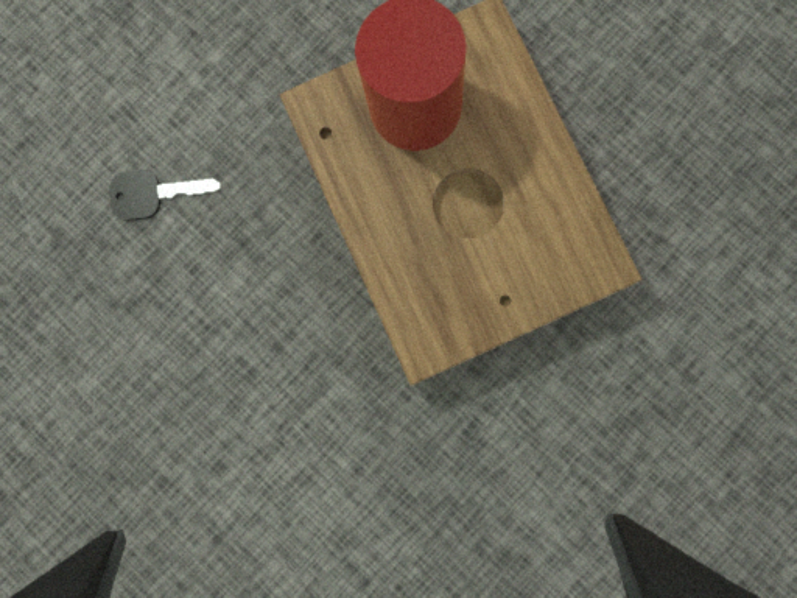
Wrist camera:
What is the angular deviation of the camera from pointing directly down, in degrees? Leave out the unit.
7
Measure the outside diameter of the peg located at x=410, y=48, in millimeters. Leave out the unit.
40
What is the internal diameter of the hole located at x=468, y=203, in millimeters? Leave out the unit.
31
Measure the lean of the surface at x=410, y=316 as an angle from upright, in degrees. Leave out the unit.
90
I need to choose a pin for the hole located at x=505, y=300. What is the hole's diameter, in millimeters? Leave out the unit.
5
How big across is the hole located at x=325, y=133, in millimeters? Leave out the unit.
6
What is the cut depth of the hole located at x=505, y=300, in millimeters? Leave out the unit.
4
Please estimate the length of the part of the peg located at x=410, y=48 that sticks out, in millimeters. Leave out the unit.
57
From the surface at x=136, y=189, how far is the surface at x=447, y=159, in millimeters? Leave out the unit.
148
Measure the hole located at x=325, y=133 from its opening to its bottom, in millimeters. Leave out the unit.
5
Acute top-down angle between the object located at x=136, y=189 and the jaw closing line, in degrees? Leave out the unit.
4
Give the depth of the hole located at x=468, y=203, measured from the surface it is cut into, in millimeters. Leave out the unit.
7
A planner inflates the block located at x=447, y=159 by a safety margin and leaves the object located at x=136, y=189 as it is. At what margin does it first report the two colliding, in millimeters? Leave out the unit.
44
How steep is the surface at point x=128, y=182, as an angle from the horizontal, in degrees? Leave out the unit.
0
